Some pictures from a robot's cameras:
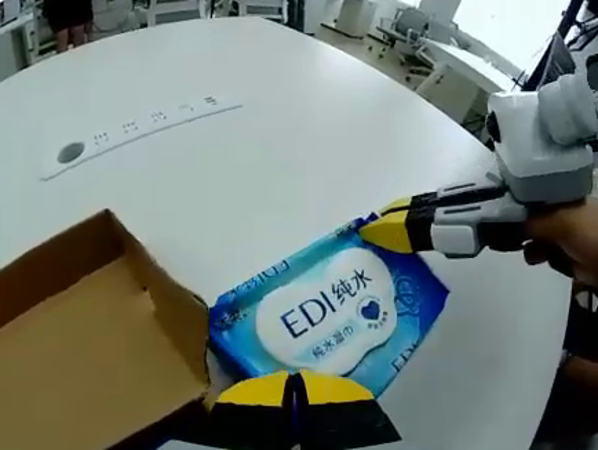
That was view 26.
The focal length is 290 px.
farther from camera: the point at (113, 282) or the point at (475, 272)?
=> the point at (475, 272)
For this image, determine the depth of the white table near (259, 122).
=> 14.9 inches
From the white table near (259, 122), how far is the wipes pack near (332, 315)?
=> 11.2 inches
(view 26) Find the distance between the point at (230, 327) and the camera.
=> 6.8 inches
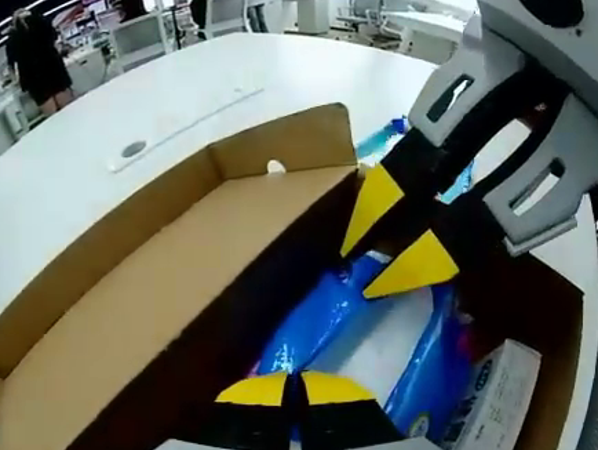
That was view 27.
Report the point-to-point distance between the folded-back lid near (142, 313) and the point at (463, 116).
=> 6.4 inches
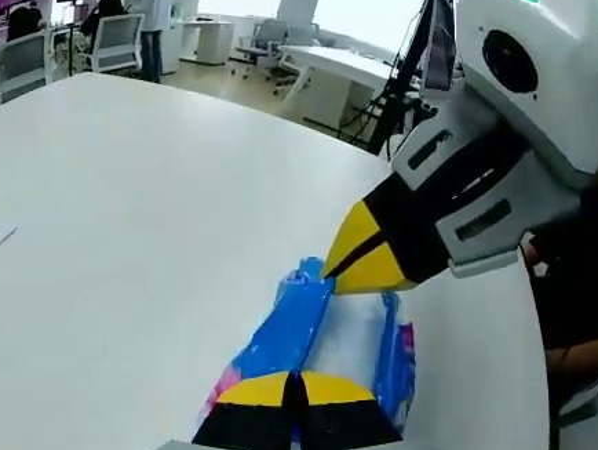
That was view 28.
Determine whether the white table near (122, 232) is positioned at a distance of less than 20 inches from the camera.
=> yep
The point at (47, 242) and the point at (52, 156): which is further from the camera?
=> the point at (52, 156)
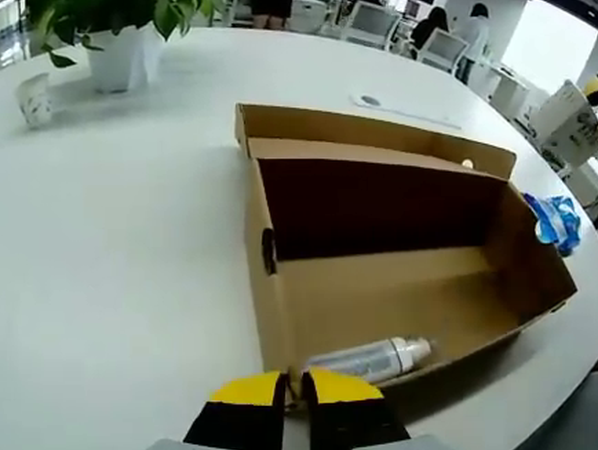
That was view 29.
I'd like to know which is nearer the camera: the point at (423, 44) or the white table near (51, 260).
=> the white table near (51, 260)
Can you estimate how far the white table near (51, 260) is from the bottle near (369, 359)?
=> 11.5 inches
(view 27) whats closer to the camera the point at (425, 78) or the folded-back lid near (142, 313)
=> the folded-back lid near (142, 313)
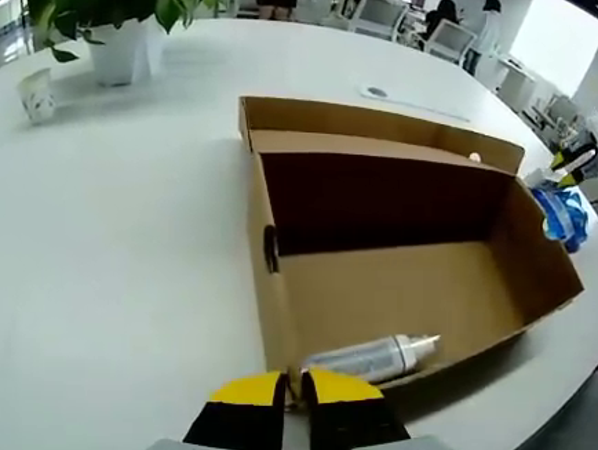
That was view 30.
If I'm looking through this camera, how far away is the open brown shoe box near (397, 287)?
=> 9.8 inches
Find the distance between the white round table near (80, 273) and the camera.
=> 8.0 inches
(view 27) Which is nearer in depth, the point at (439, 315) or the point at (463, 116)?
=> the point at (463, 116)
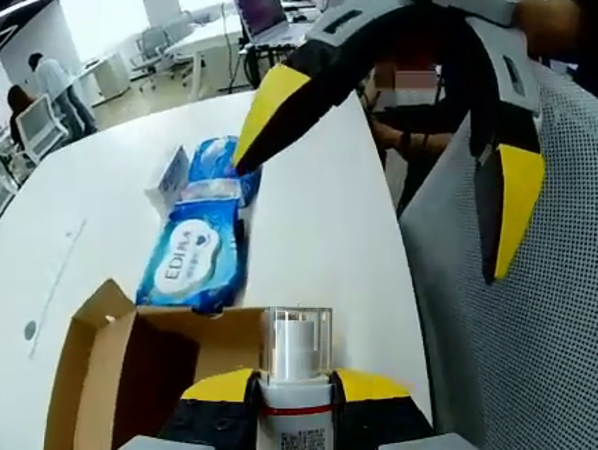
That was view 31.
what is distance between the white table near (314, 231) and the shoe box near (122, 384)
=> 11.4 inches
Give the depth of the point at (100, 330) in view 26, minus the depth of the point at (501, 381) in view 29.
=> -3.0 inches
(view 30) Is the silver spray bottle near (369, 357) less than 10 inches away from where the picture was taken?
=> yep
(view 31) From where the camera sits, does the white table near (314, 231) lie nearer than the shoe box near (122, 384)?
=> nope
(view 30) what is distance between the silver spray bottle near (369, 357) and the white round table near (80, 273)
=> 9.7 inches
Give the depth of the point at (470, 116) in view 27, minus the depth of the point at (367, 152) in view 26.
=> -11.5 inches
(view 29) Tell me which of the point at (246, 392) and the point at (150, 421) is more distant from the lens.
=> the point at (150, 421)
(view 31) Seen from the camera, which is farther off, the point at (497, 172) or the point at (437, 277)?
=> the point at (437, 277)
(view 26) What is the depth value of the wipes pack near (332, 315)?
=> 7.5 inches
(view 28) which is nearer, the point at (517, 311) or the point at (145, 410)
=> the point at (145, 410)
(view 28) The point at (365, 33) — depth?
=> 145.2 inches
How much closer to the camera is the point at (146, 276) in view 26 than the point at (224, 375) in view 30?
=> 1.4 inches
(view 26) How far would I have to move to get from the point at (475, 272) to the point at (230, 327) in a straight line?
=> 10.9 inches
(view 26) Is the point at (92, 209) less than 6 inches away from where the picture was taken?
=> nope
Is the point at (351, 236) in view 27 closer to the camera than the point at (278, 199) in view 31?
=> yep
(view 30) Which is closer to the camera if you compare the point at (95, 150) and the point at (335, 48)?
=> the point at (95, 150)
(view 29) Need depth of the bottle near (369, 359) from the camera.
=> 7.0 inches
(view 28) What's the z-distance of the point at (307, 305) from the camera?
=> 5.8 inches
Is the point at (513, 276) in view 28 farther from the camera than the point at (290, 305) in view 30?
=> yep
